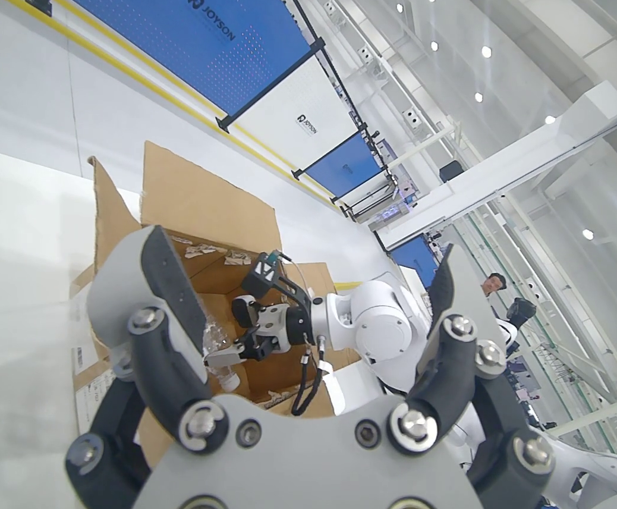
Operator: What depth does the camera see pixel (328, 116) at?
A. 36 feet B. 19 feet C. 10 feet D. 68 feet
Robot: C
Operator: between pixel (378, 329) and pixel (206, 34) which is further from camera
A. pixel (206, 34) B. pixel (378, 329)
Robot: A
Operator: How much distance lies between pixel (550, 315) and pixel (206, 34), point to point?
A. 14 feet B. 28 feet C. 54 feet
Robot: B
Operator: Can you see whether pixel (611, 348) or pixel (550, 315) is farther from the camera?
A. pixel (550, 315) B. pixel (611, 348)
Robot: A
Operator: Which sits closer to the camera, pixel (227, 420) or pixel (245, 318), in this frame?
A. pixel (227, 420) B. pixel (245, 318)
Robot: A
